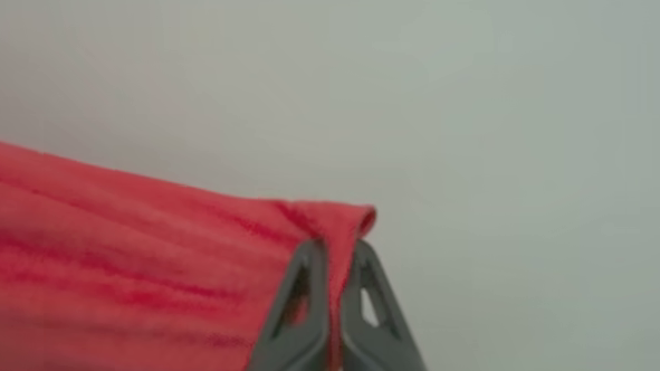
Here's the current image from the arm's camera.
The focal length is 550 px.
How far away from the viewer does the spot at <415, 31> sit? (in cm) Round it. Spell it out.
nineteen centimetres
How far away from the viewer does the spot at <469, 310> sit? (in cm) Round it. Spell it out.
twenty-five centimetres
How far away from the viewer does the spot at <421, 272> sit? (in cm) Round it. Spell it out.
twenty-four centimetres
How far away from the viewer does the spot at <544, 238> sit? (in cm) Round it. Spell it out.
twenty-three centimetres
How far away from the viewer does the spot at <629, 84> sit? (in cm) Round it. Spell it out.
twenty centimetres
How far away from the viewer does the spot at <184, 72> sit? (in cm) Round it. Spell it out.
twenty centimetres
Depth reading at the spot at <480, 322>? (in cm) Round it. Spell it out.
twenty-six centimetres
